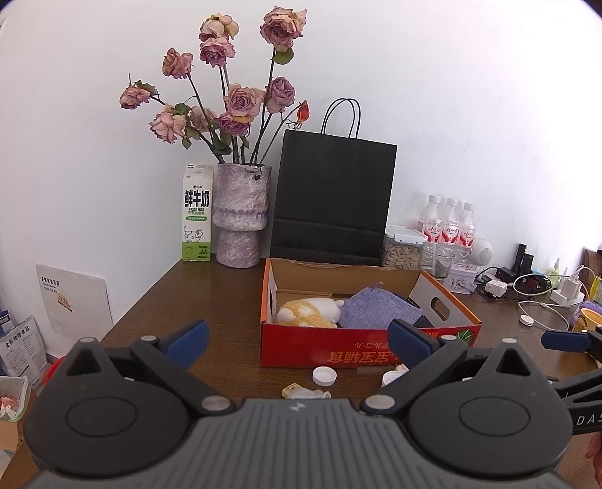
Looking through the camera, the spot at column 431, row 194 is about 71 centimeters away.
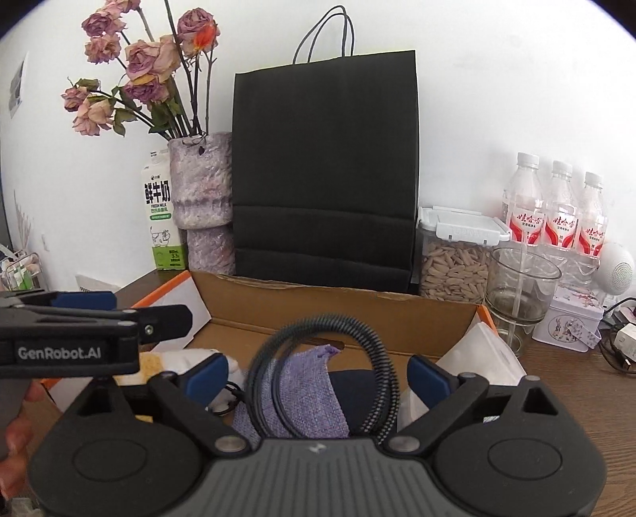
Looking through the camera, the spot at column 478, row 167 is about 36 centimeters away.
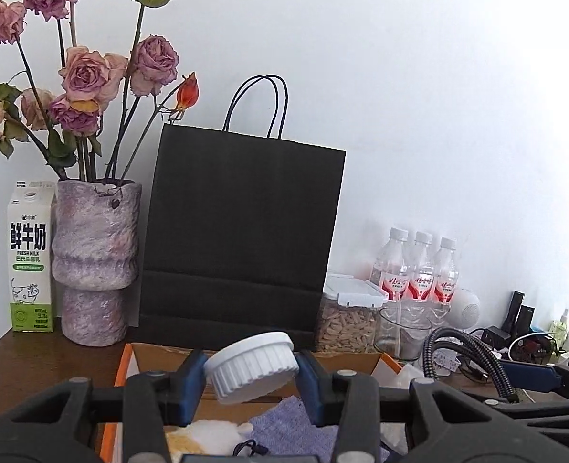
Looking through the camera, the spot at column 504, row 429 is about 6 centimeters away.
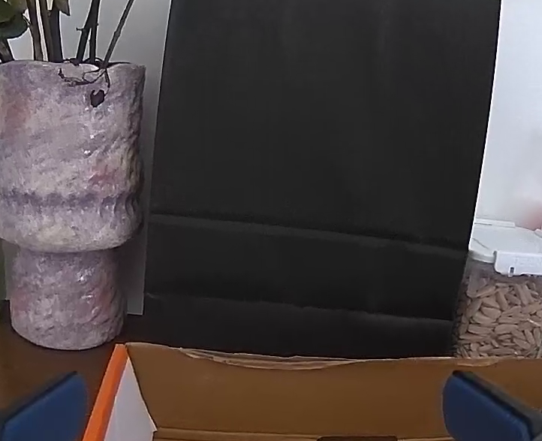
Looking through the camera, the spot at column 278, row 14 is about 40 centimeters away.
